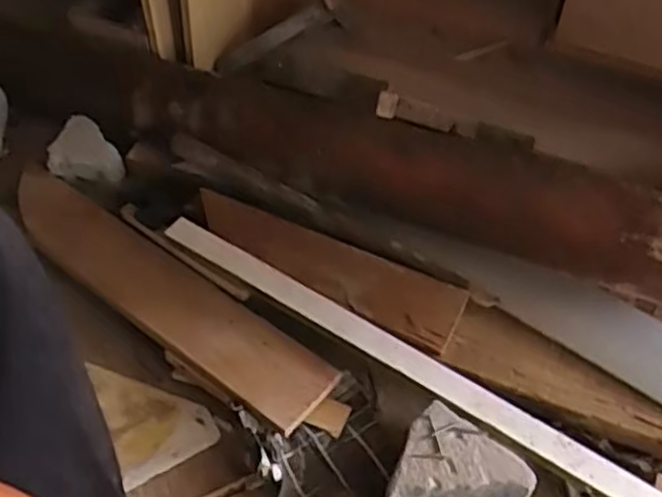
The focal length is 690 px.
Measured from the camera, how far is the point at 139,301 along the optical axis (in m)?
0.836

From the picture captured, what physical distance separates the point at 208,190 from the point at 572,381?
1.695ft

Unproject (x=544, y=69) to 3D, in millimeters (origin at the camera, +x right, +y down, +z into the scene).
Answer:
(360, -303, 1156)

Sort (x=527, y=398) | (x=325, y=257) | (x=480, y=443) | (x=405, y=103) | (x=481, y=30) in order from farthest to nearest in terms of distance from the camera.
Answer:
(x=481, y=30)
(x=405, y=103)
(x=325, y=257)
(x=527, y=398)
(x=480, y=443)

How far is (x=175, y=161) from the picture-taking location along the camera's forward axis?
97.0 cm

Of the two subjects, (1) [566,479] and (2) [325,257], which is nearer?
(1) [566,479]

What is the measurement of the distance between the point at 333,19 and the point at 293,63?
0.095m

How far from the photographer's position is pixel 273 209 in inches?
36.27

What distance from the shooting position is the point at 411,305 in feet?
2.704

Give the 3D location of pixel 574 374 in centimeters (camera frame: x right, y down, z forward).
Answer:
(28.2, 14.6, 79.3)

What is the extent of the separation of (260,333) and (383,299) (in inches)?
5.92

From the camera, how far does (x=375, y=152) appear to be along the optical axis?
897 millimetres

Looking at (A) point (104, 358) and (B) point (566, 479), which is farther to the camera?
(A) point (104, 358)

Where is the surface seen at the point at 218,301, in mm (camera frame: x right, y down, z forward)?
(-132, 62, 828)

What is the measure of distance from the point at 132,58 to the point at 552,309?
2.219 ft

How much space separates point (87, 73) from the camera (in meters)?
1.041

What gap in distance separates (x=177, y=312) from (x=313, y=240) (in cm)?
19.0

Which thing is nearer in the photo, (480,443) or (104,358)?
(480,443)

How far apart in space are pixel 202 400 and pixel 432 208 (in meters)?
0.363

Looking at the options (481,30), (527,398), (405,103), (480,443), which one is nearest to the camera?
(480,443)

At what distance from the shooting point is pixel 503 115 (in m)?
1.155

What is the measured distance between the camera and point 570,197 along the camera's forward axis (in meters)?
0.844

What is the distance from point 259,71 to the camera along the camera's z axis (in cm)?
113.3
